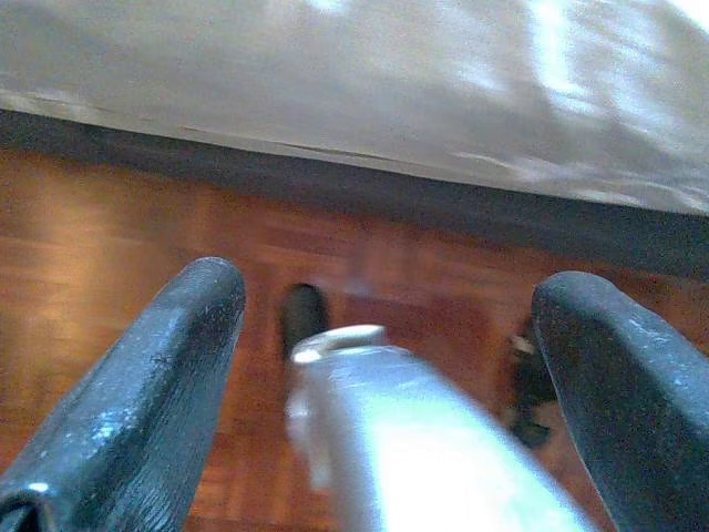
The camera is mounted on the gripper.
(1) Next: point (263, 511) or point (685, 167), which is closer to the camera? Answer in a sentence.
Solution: It looks like point (685, 167) is nearer.
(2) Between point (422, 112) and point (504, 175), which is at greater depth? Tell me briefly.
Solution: Point (504, 175), I'd say.
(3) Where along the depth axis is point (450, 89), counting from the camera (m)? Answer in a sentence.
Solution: The camera is 0.247 metres from point (450, 89).
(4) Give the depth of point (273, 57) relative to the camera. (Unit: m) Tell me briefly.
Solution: 0.235 metres, roughly.
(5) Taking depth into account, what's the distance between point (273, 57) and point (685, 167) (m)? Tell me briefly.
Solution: Close to 0.267 metres.
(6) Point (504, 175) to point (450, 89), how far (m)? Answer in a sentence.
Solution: I'd say 0.090 metres.
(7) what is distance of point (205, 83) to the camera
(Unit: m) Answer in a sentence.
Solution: Point (205, 83) sits about 0.255 metres away.
